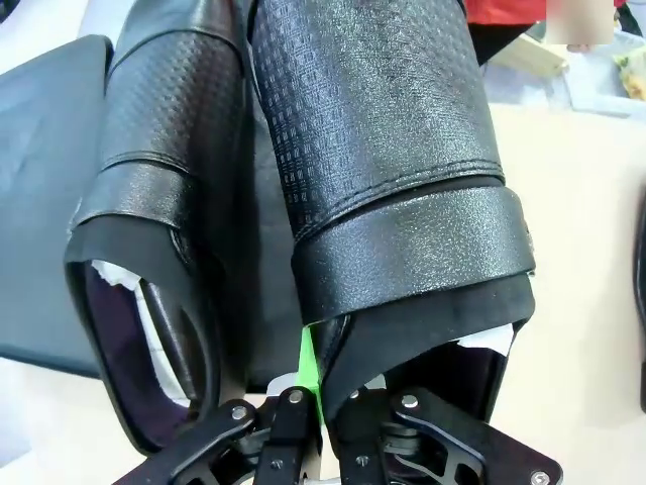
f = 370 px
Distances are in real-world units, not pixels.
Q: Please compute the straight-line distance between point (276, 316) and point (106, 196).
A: 13.5 cm
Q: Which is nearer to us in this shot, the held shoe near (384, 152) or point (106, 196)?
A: The held shoe near (384, 152)
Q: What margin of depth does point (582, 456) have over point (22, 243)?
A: 5.2 cm
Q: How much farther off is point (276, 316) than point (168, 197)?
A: 10.2 cm
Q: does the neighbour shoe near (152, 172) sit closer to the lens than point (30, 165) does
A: Yes
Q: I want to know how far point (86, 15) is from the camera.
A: 128.6 cm
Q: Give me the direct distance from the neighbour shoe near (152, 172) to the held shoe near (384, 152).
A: 8.5 cm
